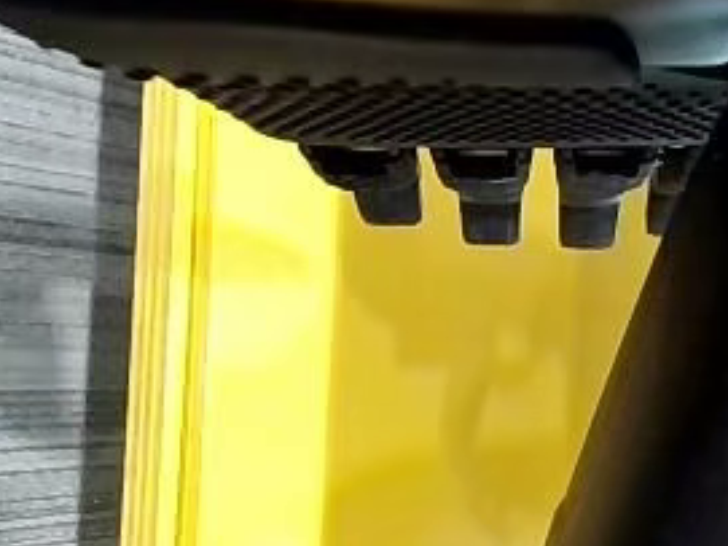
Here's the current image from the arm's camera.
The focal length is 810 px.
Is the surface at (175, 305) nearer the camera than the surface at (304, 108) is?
no
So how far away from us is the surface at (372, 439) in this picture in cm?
From the viewpoint of this photo, the surface at (372, 439) is 50.9 cm away.
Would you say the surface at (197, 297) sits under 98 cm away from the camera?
yes
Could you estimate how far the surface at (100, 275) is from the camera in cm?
The distance from the camera to the surface at (100, 275) comes out to 62.3 cm.
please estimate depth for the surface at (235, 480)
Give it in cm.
The distance between the lens and the surface at (235, 480) is 46.6 cm.
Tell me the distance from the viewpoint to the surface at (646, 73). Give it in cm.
As far as I can tell, the surface at (646, 73) is 6.9 cm from the camera.
